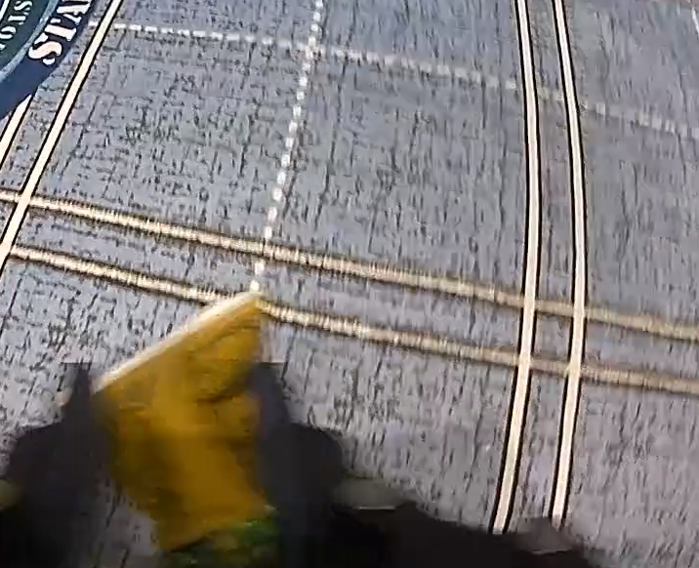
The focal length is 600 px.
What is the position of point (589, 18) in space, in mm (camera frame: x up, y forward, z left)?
(89, 189, -91)

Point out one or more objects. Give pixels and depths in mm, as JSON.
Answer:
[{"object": "blue checked cloth", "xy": [377, 74], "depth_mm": 170}]

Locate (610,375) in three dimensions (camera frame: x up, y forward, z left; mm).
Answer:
(-24, 145, -69)

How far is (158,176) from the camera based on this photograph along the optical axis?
152 millimetres

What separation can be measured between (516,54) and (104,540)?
17.9 cm

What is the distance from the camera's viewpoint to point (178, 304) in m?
0.141

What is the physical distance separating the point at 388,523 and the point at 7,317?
10.9 centimetres

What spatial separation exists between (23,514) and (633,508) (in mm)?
136

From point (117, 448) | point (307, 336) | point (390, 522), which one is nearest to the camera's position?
point (390, 522)

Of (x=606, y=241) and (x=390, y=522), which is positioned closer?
(x=390, y=522)

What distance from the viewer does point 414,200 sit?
0.157 meters

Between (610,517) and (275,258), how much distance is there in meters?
0.109

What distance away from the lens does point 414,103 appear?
16.8 cm

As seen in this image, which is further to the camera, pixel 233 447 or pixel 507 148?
pixel 507 148

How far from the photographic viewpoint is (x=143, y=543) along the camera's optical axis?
12.0 centimetres

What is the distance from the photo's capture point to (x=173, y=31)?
0.171m

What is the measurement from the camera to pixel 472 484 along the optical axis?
133 millimetres

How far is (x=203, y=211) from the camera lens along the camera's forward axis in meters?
0.150
